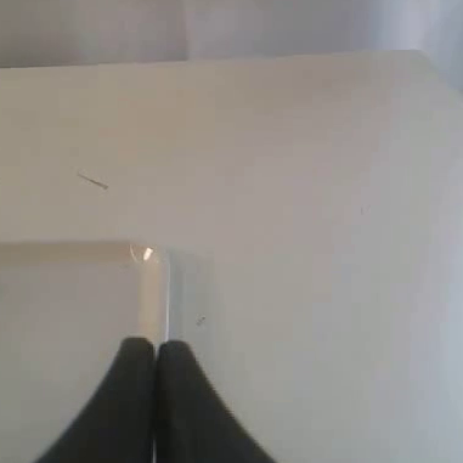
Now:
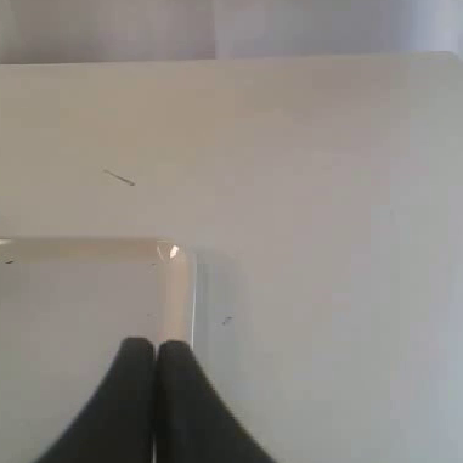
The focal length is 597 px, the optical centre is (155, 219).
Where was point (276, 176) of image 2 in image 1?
[248, 176]
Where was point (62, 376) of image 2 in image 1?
[37, 382]
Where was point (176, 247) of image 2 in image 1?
[150, 249]
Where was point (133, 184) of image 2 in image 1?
[106, 186]
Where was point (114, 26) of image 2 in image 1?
[85, 28]
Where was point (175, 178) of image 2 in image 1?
[148, 179]
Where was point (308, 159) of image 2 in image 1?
[279, 159]
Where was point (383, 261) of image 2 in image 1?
[353, 258]
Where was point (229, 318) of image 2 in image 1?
[202, 319]
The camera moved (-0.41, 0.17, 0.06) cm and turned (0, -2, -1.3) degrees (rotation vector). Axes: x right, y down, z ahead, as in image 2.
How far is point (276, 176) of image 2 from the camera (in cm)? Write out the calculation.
Same point in image 1: (248, 176)
Lens distortion: small
With the camera's turn undone = (248, 176) rotated by (0, 2, 1.3) degrees = (270, 178)
Disparity in x = 270 − 276 = -6 px, too small to triangulate
Depth ≈ 43.1 cm
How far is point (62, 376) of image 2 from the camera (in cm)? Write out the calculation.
Same point in image 1: (37, 382)
Lens distortion: small
With the camera's turn undone = (37, 382) rotated by (0, 2, 1.3) degrees = (55, 378)
Disparity in x = 55 − 62 = -7 px, too small to triangulate
Depth ≈ 29.8 cm
